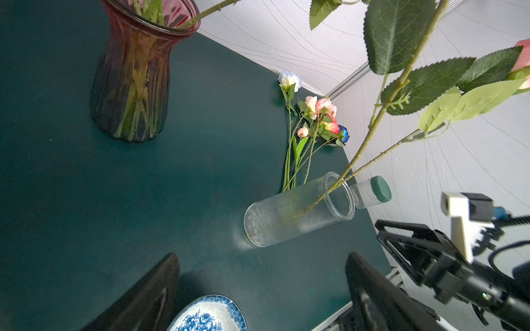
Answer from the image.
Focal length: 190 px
Find x, y, z, in cm, such that the dark vase is at the fingertip point plus (x, y, z) along the camera axes x right, y up, z backward. Answer: (-17.5, 13.3, -14.8)
